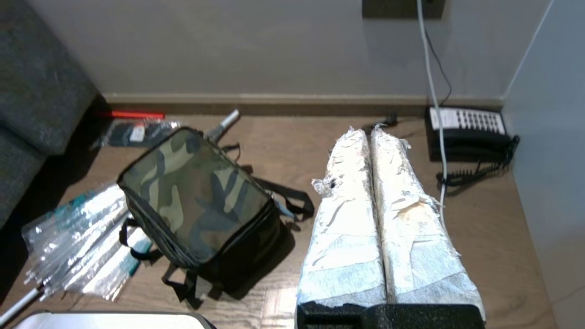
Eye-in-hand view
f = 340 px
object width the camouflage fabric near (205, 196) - 18.2 cm.
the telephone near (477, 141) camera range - 88.5 cm.
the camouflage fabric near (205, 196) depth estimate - 68.6 cm.
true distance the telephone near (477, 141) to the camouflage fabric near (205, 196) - 67.8 cm.
